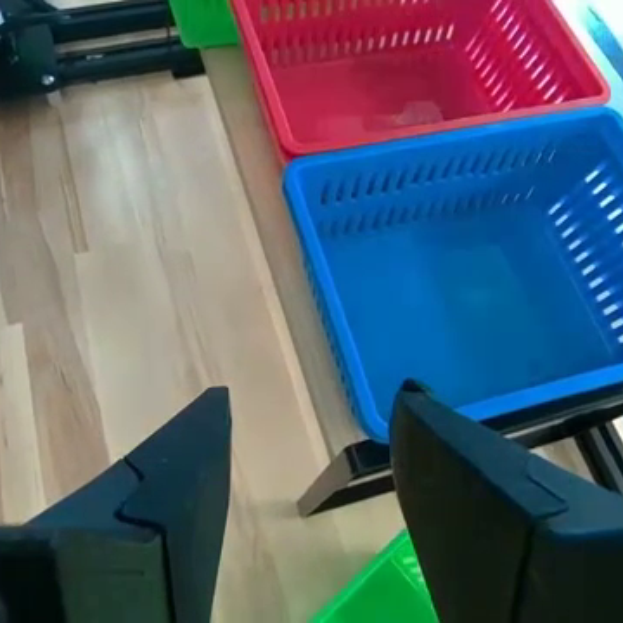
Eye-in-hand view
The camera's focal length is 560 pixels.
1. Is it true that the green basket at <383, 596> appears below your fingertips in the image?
yes
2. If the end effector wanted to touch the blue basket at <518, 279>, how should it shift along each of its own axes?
right 12.3 cm, down 3.3 cm, forward 18.9 cm
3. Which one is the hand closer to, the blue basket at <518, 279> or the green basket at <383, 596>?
the blue basket
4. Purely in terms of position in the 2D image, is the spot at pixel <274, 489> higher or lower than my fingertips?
lower
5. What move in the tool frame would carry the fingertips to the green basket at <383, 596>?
right 6.3 cm, down 23.6 cm, forward 17.2 cm
